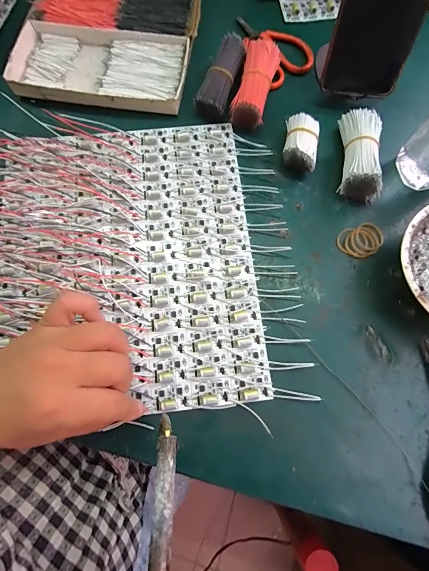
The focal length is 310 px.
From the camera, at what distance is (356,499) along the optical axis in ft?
0.814

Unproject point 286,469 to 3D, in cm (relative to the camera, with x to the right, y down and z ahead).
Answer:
(5.8, 15.0, 25.1)

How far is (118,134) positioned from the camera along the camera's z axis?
32.9 centimetres

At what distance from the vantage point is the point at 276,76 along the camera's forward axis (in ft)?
1.128

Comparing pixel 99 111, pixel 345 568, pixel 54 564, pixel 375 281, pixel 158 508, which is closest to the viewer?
pixel 158 508

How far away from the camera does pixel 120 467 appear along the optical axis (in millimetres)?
306

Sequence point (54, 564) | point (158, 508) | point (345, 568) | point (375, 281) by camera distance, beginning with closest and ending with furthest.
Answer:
point (158, 508)
point (54, 564)
point (375, 281)
point (345, 568)

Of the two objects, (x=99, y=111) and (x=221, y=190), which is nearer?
(x=221, y=190)

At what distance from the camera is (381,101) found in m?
0.327

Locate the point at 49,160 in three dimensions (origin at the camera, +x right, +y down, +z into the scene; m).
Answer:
(-0.169, -0.128, 0.316)

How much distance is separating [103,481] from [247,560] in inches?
30.23

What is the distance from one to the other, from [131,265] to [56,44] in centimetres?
28.8

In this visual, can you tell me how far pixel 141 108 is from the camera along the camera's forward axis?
331mm

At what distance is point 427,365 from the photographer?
275 millimetres

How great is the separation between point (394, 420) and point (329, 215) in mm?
197

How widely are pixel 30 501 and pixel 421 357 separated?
35.2cm

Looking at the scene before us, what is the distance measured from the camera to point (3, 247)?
0.962ft

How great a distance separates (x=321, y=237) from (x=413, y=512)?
24.2 centimetres

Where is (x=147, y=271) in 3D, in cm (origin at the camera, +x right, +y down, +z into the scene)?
(-6.3, -1.4, 29.3)

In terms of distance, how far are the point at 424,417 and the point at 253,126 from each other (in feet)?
1.063

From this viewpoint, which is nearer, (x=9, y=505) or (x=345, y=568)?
(x=9, y=505)

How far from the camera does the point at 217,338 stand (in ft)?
0.907

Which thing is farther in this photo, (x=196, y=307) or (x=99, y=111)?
(x=99, y=111)
